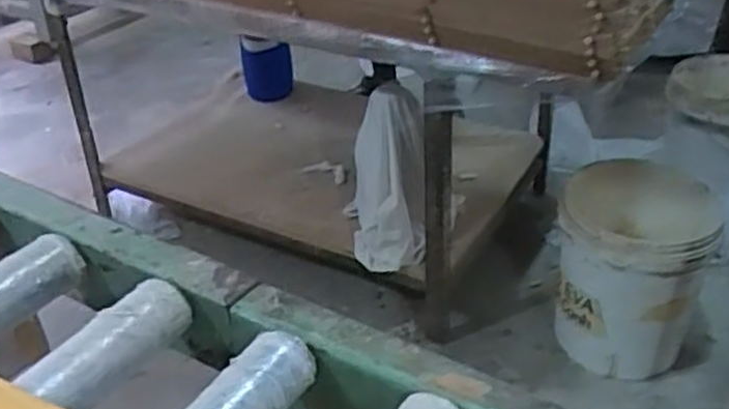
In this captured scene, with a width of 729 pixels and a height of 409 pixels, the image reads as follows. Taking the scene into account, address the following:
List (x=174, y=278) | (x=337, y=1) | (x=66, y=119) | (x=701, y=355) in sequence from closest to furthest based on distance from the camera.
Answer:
(x=174, y=278)
(x=337, y=1)
(x=701, y=355)
(x=66, y=119)

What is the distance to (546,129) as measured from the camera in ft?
6.932

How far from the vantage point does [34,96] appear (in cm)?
264.8

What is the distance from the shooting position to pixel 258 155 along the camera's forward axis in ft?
7.073

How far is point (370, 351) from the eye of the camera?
69.9 cm

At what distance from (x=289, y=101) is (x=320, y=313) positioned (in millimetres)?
1720

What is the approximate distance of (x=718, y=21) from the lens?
2497 mm

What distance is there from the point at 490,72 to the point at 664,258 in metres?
0.488

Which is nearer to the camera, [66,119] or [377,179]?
[377,179]

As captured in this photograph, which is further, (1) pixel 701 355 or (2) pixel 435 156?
(1) pixel 701 355

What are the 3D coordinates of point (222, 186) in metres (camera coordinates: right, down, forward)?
(-0.369, -0.046, 2.045)

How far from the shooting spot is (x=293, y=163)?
2.102 m

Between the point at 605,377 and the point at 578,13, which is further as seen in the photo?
the point at 605,377

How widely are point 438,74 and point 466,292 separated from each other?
0.671 metres

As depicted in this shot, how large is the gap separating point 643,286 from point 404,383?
0.947 metres

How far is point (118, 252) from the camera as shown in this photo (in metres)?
0.816

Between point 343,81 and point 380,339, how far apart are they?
2119mm

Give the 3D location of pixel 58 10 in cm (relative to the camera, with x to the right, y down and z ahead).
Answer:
(-70.3, -44.5, 181.5)

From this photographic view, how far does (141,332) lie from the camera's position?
0.724m

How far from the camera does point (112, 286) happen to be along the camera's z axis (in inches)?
32.98

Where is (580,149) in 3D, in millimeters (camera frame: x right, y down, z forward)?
(658, -167, 2364)

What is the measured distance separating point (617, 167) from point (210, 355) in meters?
1.122

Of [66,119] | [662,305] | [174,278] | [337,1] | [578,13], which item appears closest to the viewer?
[174,278]
